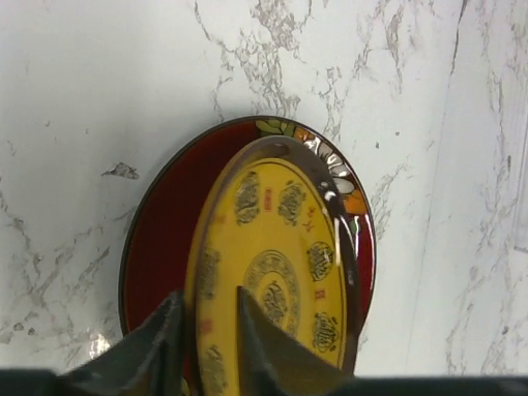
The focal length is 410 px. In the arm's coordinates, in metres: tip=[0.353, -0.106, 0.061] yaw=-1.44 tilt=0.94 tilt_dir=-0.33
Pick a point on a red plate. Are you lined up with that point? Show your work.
Red plate: pixel (148, 248)
Going straight down, the gripper lands at: (203, 298)
Offset right in the picture ≈ -0.013 m
Offset up in the picture ≈ 0.018 m
Picture right, in the arm's axes = (cos(yaw), sin(yaw)) = (cos(-1.44), sin(-1.44)) = (0.130, -0.991)
Picture up, in the arm's axes = (-sin(yaw), cos(yaw)) = (0.991, 0.130)
Move = offset right * picture right + offset up * picture up = -0.013 * (0.130, -0.991) + 0.018 * (0.991, 0.130) = (0.016, 0.015) m
New position = tip + move = (0.353, -0.106) + (0.016, 0.015) = (0.369, -0.091) m
Distance to move = sqrt(0.016^2 + 0.015^2) = 0.022 m
Lined up (within 0.02 m)? 0.022 >= 0.02, so no
